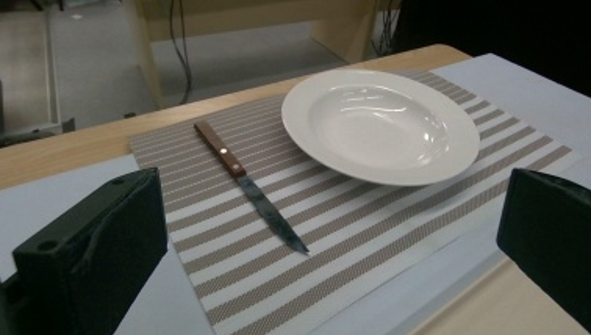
Tell me the distance between the camera and the surface at (x=88, y=207). Answer in a sentence. -> I'd say 0.068 m.
What's the spatial distance between the surface at (x=88, y=207) and the surface at (x=28, y=27)? Answer in a sentence. -> I'd say 2.753 m.
How far into the scene is the surface at (x=271, y=246), counting from the camera? Tell me briefly. -> Close to 0.283 m.
